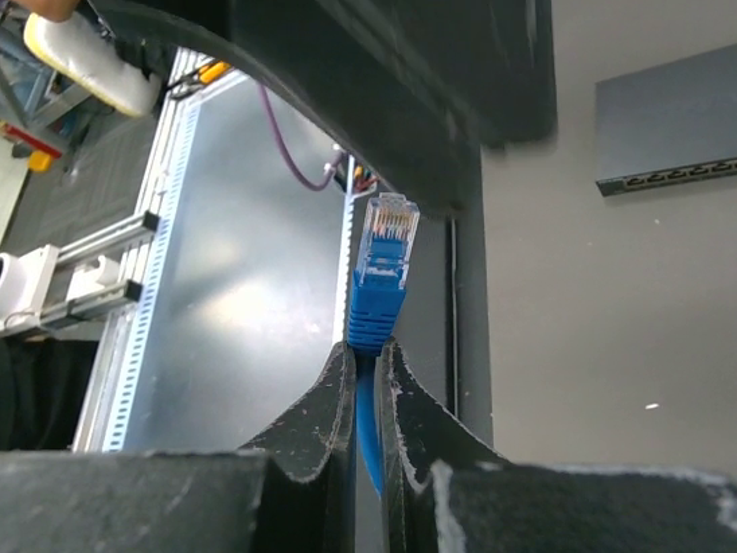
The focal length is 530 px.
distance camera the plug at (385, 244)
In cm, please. 12.7 cm
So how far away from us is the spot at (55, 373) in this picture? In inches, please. 37.8 in
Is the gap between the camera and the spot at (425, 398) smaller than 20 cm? yes
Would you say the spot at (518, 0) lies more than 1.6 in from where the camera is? yes
